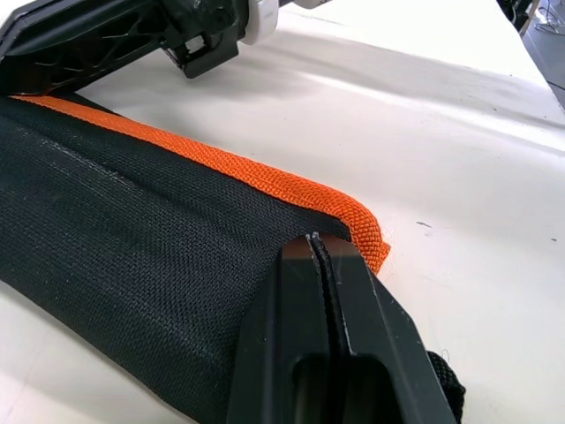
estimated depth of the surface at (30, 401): 3.2 inches
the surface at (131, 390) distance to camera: 3.2 inches
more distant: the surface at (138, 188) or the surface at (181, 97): the surface at (181, 97)
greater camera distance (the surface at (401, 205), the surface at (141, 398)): the surface at (401, 205)
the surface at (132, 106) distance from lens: 6.2 inches
